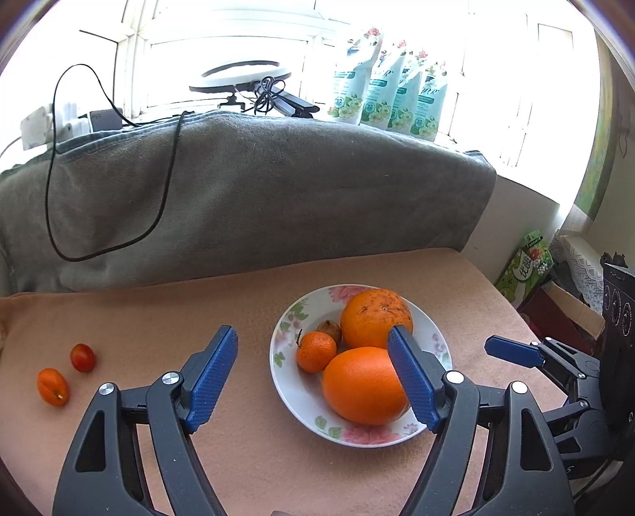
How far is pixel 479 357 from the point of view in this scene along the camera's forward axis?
0.236m

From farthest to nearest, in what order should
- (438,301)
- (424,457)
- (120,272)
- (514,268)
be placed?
(514,268) > (438,301) > (120,272) > (424,457)

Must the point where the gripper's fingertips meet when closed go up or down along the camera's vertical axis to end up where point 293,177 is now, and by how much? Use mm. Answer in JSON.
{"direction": "up", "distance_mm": 120}

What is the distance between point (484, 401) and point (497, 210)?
506 mm

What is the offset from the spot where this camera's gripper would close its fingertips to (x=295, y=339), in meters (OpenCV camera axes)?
(-0.017, 0.037, 0.093)

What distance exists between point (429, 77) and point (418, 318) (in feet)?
1.644

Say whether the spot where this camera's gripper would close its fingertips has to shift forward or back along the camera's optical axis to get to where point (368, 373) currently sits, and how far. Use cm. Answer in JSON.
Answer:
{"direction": "forward", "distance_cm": 2.7}

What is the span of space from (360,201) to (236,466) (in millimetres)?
299

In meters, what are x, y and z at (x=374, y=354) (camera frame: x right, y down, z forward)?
(0.047, 0.069, 0.172)

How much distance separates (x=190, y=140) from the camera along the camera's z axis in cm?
18.4

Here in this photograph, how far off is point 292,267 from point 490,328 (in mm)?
302

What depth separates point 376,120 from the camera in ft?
1.317

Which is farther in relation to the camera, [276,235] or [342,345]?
[276,235]

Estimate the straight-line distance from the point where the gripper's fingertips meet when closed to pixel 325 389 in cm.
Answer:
7.4

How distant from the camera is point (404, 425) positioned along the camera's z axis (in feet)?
0.519

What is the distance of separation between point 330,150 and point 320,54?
0.866 m

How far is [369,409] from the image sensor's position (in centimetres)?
14.7

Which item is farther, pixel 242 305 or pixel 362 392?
pixel 242 305

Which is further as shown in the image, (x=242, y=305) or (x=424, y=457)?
(x=242, y=305)

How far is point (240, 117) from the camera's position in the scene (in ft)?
0.654

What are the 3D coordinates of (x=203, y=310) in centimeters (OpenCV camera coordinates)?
(-12.3, 5.2, 25.1)

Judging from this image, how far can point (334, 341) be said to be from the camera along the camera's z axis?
8.06 inches

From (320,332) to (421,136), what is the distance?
47.0cm

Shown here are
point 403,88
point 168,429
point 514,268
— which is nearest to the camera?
point 168,429

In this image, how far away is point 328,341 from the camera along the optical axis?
0.199 m

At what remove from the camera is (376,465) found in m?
0.145

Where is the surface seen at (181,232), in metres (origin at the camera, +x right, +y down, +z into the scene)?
(-0.129, -0.031, 0.215)
